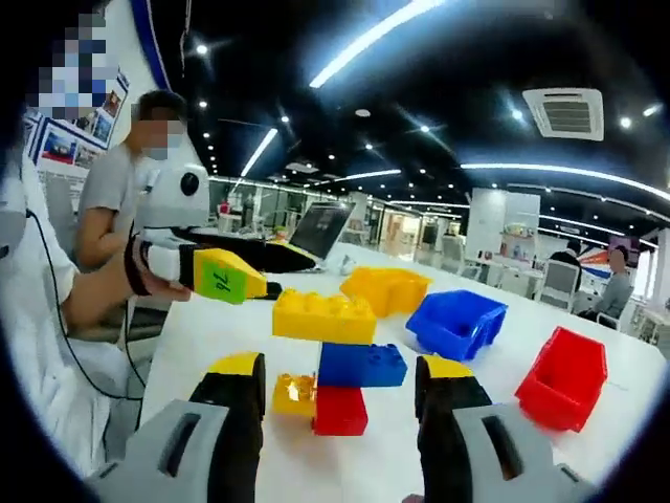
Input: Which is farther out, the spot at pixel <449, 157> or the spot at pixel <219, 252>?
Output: The spot at pixel <449, 157>
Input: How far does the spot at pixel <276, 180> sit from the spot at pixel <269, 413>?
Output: 5.82 meters
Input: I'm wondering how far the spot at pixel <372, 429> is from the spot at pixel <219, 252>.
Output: 0.19 meters
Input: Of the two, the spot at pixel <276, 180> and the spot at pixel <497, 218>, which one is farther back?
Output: The spot at pixel <276, 180>
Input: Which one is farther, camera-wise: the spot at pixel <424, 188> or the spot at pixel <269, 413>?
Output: The spot at pixel <424, 188>
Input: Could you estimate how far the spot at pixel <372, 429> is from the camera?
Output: 0.15 meters
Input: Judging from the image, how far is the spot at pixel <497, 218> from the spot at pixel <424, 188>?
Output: 1.92 meters
